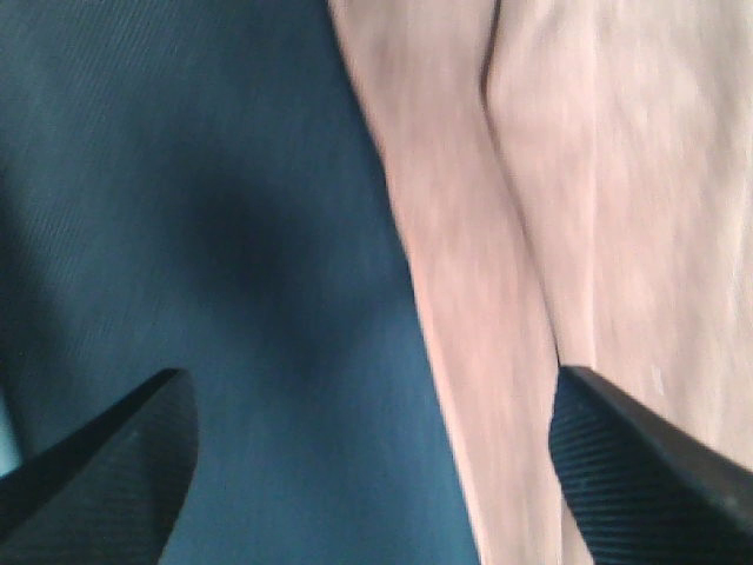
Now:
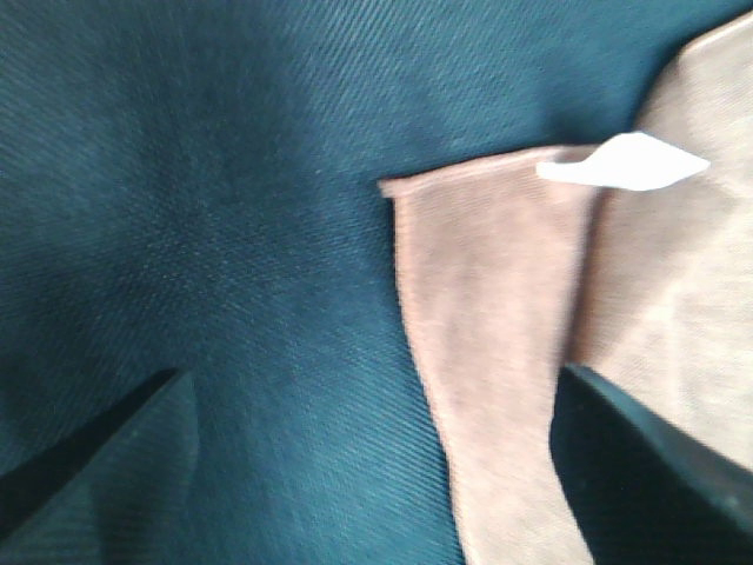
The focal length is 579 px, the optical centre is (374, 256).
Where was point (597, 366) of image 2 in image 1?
[513, 101]
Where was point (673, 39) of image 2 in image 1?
out of view
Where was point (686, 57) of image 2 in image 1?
out of view
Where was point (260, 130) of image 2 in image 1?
out of view
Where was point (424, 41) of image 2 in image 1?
out of view
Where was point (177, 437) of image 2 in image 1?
on the gripper
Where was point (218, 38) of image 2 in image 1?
out of view
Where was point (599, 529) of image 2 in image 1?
on the gripper
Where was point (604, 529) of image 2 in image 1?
on the gripper
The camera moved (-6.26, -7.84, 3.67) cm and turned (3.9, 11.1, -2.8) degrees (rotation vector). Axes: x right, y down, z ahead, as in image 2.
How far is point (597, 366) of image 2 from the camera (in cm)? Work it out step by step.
Match in image 1: (513, 101)
Lens distortion: small
Corrected for the turn = (513, 101) rotated by (-3.9, -11.1, 2.8) degrees = (403, 150)
Parallax in y = 150 - 366 = -216 px
Pixels from centre = 150 - 256 = -106 px
Depth = (focal length * move down - pixels from centre * move ahead) / parallax = (579 * (-7.84) - (-106) * 3.67) / (-216) = (-4539.36 - (-389.02)) / (-216) = -4150.34 / (-216) = 19.2 cm
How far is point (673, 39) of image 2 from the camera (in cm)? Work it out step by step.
Match in image 1: out of view, so can't triangulate
Depth: about 19.1 cm
